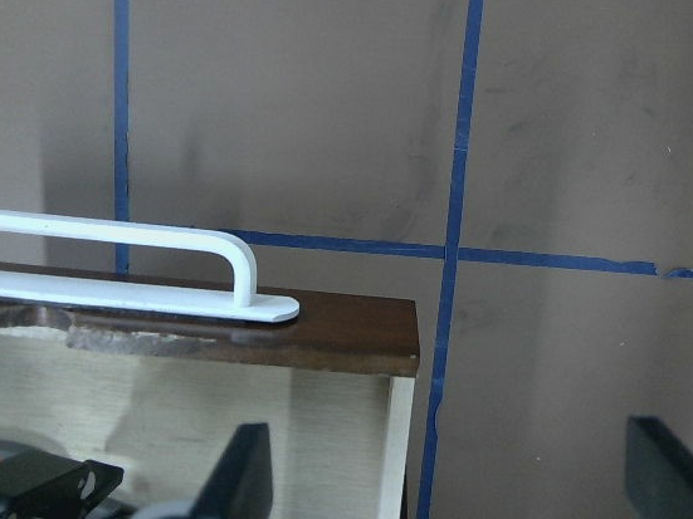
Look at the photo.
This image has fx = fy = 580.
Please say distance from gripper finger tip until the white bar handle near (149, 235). Roughly 18.4 centimetres.
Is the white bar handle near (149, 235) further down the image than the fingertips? No.
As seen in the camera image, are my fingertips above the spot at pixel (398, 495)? Yes.
